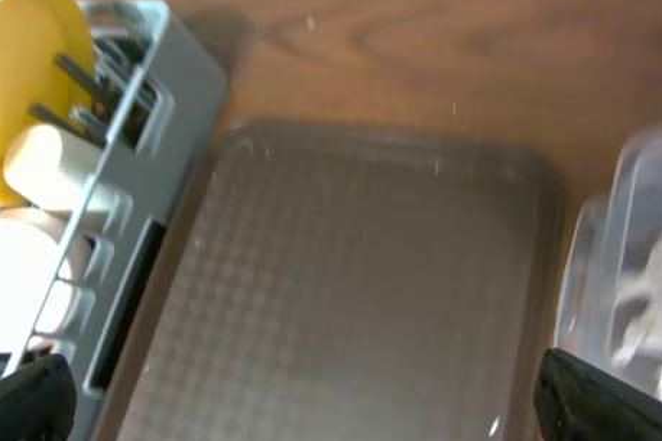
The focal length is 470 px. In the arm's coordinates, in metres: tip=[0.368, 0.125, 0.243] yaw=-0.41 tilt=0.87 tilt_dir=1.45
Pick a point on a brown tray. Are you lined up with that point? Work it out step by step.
Brown tray: pixel (351, 287)
Where the gripper would land, going straight down: (416, 410)
Error right in the picture ~ -0.040 m
Error up in the picture ~ 0.087 m
Picture right, in the arm's axes = (cos(yaw), sin(yaw)) = (cos(-0.41), sin(-0.41)) = (0.917, -0.399)
Picture up, in the arm's axes = (-sin(yaw), cos(yaw)) = (0.399, 0.917)
Move = error right * picture right + error up * picture up = -0.040 * (0.917, -0.399) + 0.087 * (0.399, 0.917) = (-0.002, 0.096) m
Target = tip + move = (0.368, 0.125) + (-0.002, 0.096) = (0.366, 0.221) m
Length of the move = sqrt((-0.002)**2 + 0.096**2) = 0.096 m
Lined up (within 0.02 m)? 0.096 >= 0.02, so no
